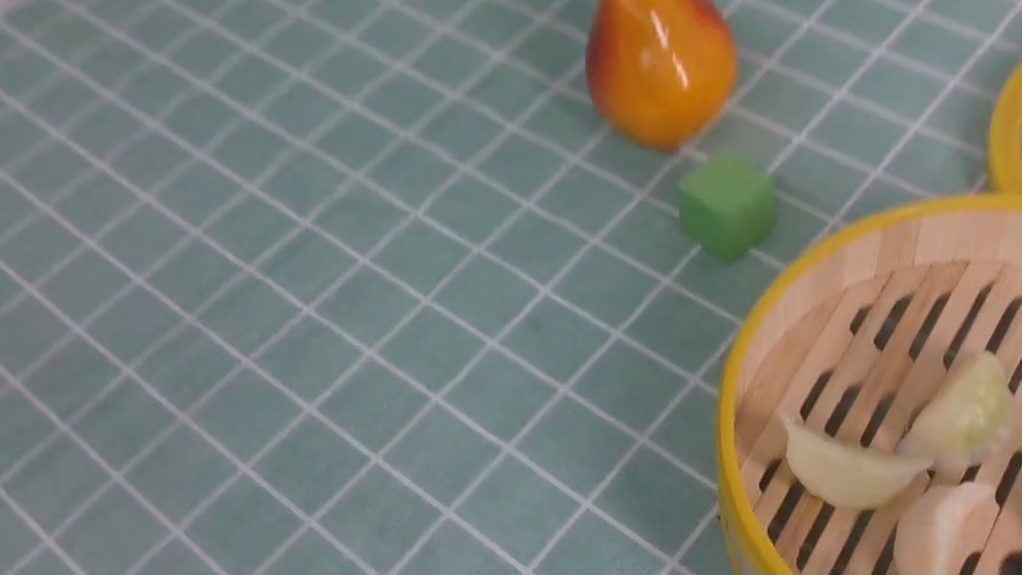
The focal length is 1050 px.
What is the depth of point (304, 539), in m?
0.480
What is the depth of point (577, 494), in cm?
47.4
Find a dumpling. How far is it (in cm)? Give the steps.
Pixel: (956, 435)
Edges: (935, 463), (1004, 369)
Span in pixels = √((1004 - 935)² + (463 - 369)²) = 117 px
True span ≈ 4.7 cm
Distance from the camera = focal length × true span / span in pixels = 1050 × 4.7 / 117 = 42.2 cm
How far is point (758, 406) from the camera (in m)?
0.447
